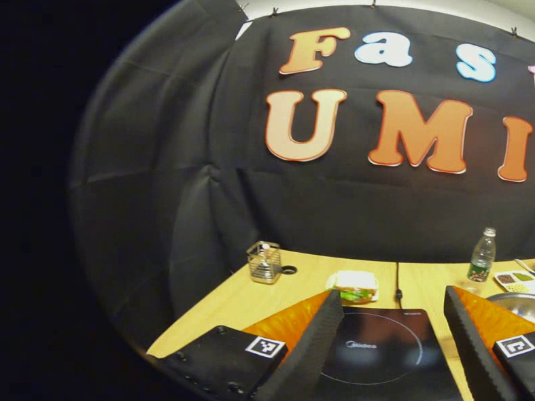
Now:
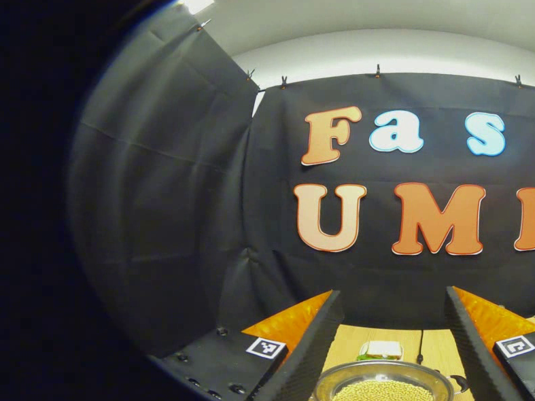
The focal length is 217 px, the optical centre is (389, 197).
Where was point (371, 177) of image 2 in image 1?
[353, 85]
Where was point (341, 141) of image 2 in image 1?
[325, 53]
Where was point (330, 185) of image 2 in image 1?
[307, 91]
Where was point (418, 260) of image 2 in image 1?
[396, 173]
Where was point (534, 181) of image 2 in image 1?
[521, 114]
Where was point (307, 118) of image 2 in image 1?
[292, 36]
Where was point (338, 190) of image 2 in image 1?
[316, 95]
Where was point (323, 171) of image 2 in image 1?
[302, 80]
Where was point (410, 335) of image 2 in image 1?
[385, 266]
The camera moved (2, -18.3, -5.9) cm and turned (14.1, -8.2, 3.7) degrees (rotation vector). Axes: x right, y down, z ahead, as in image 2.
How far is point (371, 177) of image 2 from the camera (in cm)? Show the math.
In image 1: (353, 85)
Lens distortion: too large to triangulate
Estimated depth ≈ 86.2 cm
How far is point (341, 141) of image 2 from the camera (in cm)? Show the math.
In image 1: (325, 53)
Lens distortion: too large to triangulate
Estimated depth ≈ 89.9 cm
